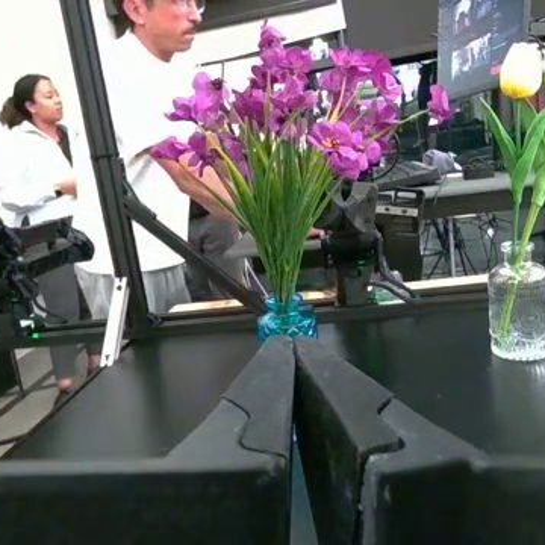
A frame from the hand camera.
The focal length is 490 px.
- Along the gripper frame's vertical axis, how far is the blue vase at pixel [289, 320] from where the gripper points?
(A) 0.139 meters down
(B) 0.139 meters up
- (A) 0.139 meters down
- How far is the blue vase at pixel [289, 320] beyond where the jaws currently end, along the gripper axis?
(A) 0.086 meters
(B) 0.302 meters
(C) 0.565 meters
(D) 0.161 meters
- (B) 0.302 meters
